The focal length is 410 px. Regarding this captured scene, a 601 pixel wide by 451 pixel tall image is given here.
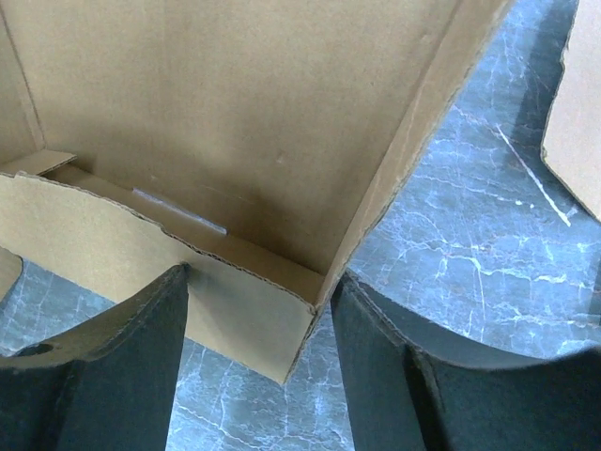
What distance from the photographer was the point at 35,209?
0.144 m

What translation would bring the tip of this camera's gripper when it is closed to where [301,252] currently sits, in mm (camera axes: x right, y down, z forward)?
(16, -5, 31)

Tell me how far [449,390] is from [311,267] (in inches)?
5.01

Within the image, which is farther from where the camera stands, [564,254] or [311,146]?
[564,254]

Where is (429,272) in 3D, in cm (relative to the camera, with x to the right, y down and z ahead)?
(6.6, 2.5, 21.7)

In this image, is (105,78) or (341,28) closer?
(341,28)

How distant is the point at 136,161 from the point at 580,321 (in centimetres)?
23.2

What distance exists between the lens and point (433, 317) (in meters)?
0.210

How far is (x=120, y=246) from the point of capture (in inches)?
5.56

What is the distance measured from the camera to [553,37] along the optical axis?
0.278 m

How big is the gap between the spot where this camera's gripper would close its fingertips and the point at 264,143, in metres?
0.048

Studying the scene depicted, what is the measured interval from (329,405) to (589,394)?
0.169 metres

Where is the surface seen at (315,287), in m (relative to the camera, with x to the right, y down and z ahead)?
(0.006, 0.027, 0.177)

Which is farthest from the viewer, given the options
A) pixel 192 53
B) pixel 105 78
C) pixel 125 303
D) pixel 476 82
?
pixel 476 82

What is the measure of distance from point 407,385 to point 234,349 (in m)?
0.100

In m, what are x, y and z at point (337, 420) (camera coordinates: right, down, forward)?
(0.017, 0.091, 0.190)

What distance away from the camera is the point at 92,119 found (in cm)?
17.8

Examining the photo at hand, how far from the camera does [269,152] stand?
0.153 metres

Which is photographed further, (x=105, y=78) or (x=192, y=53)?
(x=105, y=78)

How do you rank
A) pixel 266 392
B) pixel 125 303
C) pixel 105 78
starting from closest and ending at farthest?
pixel 125 303 < pixel 105 78 < pixel 266 392

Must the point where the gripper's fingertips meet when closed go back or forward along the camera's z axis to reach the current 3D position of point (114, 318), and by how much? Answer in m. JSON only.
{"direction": "back", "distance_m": 0.058}

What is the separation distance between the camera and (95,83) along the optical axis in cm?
16.4

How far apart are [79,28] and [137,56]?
0.089 ft

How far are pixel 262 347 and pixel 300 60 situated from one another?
0.100 m

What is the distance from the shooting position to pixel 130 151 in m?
0.182

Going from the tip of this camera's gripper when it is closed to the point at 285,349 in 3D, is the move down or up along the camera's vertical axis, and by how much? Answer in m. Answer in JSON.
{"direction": "down", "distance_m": 0.027}

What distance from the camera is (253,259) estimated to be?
18.2 centimetres
